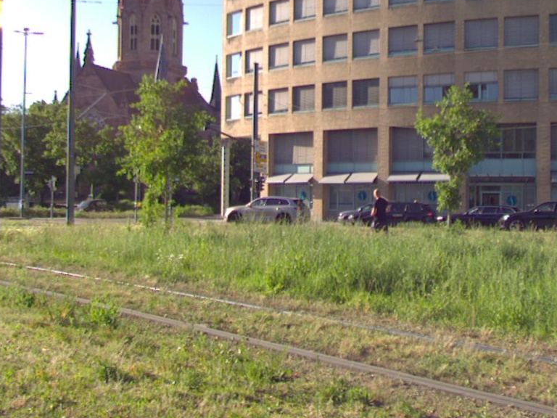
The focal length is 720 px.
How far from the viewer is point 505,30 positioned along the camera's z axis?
157 ft

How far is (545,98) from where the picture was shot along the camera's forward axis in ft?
154

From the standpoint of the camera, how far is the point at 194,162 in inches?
816

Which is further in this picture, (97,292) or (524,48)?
(524,48)

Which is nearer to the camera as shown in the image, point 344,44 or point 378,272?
point 378,272

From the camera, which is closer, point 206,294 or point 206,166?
point 206,294

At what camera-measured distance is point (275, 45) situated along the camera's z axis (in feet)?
189

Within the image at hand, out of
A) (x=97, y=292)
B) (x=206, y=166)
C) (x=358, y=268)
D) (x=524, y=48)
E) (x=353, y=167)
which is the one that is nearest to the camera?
(x=358, y=268)

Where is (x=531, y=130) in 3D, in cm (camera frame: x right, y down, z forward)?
(1698, -515, 4775)

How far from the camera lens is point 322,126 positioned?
178ft

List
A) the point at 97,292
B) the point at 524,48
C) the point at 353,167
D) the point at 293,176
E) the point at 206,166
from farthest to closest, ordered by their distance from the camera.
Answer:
1. the point at 293,176
2. the point at 353,167
3. the point at 524,48
4. the point at 206,166
5. the point at 97,292

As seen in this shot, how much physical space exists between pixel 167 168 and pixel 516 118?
3342cm

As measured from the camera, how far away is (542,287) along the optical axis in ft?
30.0

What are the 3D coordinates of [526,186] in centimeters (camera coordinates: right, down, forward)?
(1648, -146, 4738)

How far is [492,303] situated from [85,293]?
6043 mm

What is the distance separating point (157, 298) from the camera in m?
10.8

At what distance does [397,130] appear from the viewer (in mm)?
50985

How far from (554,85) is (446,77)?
7132mm

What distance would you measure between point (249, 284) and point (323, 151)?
43.7m

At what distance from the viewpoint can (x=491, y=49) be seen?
48.2m

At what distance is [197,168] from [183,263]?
8518 millimetres

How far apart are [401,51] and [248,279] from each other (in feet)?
138

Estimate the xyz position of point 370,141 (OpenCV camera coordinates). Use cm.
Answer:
(686, -479, 5277)
